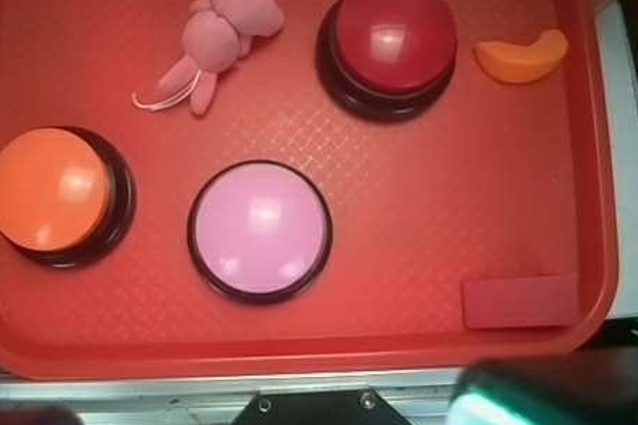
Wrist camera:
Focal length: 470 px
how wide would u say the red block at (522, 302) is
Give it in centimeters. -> It measures about 3.0cm.
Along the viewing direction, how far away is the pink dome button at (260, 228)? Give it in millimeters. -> It's roughly 260mm from the lens.
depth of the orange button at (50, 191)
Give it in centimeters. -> Around 25.7cm.
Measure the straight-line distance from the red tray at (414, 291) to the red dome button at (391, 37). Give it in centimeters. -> Roughly 15.2cm.
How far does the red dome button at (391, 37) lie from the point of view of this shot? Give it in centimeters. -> I'd say 26.4cm.
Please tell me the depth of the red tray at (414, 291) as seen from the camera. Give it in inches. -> I'd estimate 11.5in.
